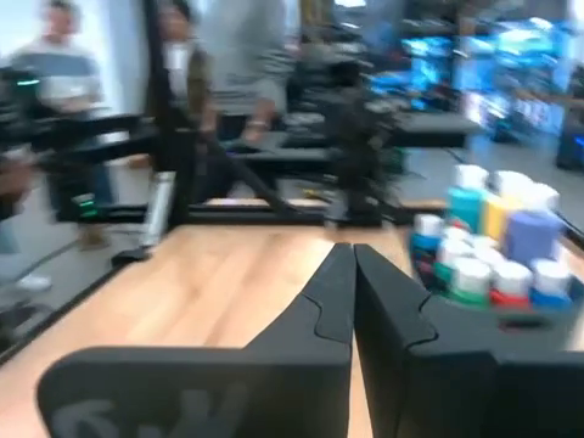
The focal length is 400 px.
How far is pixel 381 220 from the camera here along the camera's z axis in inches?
28.84

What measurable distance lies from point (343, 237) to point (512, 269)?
14.86 inches

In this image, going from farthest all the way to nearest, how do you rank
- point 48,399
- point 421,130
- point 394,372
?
point 421,130
point 394,372
point 48,399

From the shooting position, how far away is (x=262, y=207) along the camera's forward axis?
0.83m

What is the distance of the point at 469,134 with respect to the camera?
103.7 centimetres

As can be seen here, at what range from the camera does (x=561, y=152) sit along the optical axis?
14.711ft

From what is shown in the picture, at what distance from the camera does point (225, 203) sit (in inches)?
35.85

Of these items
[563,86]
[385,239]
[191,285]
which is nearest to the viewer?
[191,285]

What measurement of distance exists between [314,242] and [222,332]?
0.28 m

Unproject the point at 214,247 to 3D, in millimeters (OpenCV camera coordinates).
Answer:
(-131, 49, 690)

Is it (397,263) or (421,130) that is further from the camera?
(421,130)

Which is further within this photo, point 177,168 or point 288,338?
point 177,168

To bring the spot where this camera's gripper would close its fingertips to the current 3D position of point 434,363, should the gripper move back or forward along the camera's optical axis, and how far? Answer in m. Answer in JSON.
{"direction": "back", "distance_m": 0.061}

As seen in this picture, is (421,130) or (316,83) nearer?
(316,83)

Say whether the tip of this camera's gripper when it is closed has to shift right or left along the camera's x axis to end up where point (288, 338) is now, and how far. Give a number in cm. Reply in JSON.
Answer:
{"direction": "left", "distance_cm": 1.9}

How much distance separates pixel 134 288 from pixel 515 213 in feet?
1.61

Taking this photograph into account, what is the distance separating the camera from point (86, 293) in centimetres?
55.7

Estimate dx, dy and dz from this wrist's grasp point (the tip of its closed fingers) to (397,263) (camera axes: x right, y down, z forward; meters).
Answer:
(0.142, 0.049, 0.482)

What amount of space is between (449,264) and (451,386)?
0.38 m

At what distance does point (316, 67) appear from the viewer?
0.61 meters

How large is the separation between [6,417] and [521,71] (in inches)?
214.80

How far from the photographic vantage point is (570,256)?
0.58 m

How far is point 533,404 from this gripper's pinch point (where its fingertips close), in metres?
0.07

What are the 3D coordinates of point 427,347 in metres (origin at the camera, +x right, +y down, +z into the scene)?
(0.020, 0.019, 0.056)

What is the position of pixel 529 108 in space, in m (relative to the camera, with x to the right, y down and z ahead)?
(2.892, -1.338, 4.557)

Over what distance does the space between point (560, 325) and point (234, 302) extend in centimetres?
36.0

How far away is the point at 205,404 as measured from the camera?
36 mm
